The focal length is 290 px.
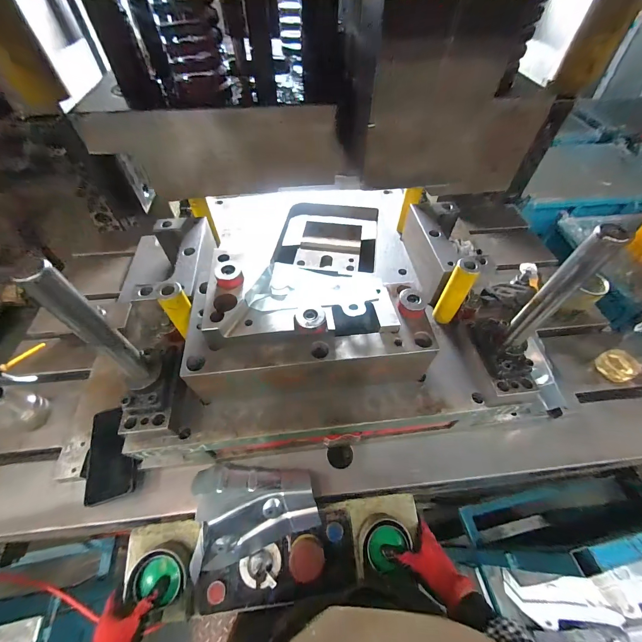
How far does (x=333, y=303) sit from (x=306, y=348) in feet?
0.289

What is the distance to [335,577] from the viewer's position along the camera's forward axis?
18.87 inches

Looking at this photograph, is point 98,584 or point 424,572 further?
point 98,584

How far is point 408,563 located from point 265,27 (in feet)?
2.159

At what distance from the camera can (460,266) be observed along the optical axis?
19.31 inches

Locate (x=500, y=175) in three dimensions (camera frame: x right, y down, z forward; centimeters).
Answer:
(16.0, -12.9, 26.0)

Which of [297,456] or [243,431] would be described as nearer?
[243,431]

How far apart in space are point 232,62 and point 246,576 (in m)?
0.671

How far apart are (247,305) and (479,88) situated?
0.359 meters

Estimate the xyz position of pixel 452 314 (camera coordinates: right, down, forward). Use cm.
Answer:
(25.3, -1.2, 56.3)

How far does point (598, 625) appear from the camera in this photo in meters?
0.677

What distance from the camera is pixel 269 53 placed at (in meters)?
0.209

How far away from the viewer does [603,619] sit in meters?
0.677

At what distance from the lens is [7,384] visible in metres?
0.546

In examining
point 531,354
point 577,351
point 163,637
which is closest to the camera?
point 531,354

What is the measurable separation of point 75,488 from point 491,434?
0.828 m

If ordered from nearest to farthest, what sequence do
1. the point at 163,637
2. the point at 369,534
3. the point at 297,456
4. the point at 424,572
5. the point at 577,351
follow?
1. the point at 424,572
2. the point at 369,534
3. the point at 297,456
4. the point at 577,351
5. the point at 163,637

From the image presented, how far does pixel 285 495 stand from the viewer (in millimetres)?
494

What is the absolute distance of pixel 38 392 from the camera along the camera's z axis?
1.961ft

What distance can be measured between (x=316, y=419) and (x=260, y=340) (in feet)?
0.551

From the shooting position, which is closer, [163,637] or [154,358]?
[154,358]

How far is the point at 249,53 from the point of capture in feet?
0.680

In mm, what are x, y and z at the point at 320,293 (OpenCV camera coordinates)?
(-1, -44, 488)
